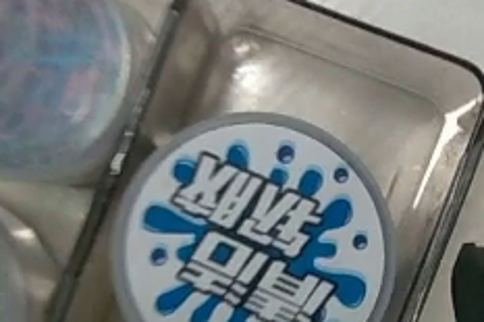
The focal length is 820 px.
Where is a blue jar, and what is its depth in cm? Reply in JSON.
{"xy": [250, 250], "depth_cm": 18.4}
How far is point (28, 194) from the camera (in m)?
0.259
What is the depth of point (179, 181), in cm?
18.6
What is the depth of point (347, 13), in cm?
25.7
